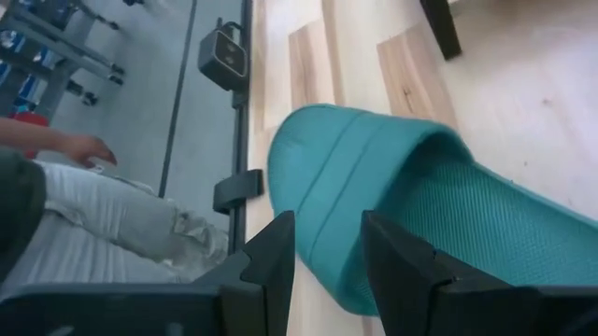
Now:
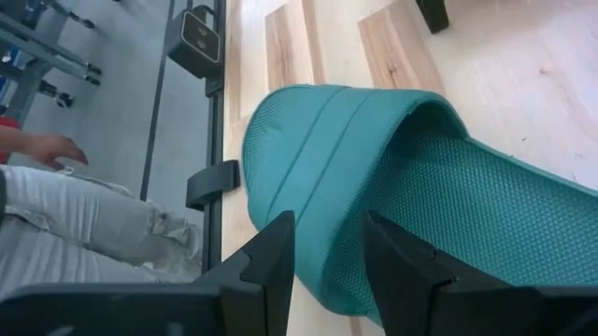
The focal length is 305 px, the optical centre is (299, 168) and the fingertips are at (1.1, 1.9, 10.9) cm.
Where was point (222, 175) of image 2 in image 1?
[247, 183]
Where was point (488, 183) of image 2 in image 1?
[489, 203]
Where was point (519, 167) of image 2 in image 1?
[518, 192]
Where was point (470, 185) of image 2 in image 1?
[474, 204]
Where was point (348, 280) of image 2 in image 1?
[362, 285]
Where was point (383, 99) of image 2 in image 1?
[398, 126]
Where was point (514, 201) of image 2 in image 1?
[512, 220]
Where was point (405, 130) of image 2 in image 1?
[418, 155]
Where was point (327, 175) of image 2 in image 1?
[347, 192]
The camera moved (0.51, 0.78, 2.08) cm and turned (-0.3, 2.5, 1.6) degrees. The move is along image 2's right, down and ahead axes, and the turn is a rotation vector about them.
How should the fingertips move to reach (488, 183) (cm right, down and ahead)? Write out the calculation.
In image 1: (489, 203)
Lens distortion: small
With the camera's turn undone = (489, 203) rotated by (0.3, -2.5, -1.6) degrees = (472, 196)
Parallax in x = 472 - 488 = -16 px
Pixels from centre = 472 - 299 = 173 px
Depth = (focal length * move right - pixels from centre * move ahead) / parallax = (305 * 0.51 - 173 * 2.08) / (-16) = (155.55 - 359.84) / (-16) = -204.29 / (-16) = 12.8 cm
Right of the camera = (x - centre x) * depth / focal length = (488 - 299) * 12.8 / 305 = 7.9 cm
Down from the camera = (y - centre y) * depth / focal length = (183 - 168) * 12.8 / 305 = 0.6 cm
From the fingertips = (right, down, depth) - fingertips = (7.9, 0.6, 12.8) - (1.1, 1.9, 10.9) = (6.8, -1.3, 1.9) cm
Would the fingertips close on that exact spot? no
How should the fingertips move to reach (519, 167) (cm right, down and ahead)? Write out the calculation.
In image 1: (518, 192)
Lens distortion: small
With the camera's turn undone = (518, 192) rotated by (0.3, -2.5, -1.6) degrees = (499, 184)
Parallax in x = 499 - 519 = -20 px
Pixels from centre = 499 - 299 = 200 px
Depth = (focal length * move right - pixels from centre * move ahead) / parallax = (305 * 0.51 - 200 * 2.08) / (-20) = (155.55 - 416) / (-20) = -260.45 / (-20) = 13.0 cm
Right of the camera = (x - centre x) * depth / focal length = (519 - 299) * 13.0 / 305 = 9.4 cm
Down from the camera = (y - centre y) * depth / focal length = (167 - 168) * 13.0 / 305 = 0.0 cm
From the fingertips = (right, down, depth) - fingertips = (9.4, 0.0, 13.0) - (1.1, 1.9, 10.9) = (8.3, -1.9, 2.1) cm
Would the fingertips close on that exact spot? no
